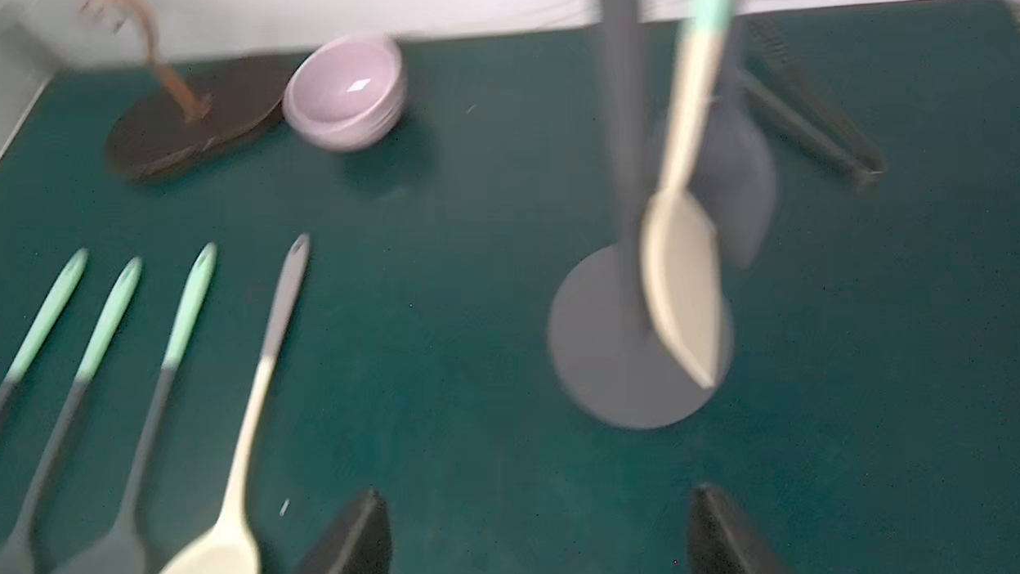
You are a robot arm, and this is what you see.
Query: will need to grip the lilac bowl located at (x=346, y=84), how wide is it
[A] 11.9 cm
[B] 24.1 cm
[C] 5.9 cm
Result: A
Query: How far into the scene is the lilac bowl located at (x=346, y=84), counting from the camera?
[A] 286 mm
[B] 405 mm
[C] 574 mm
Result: C
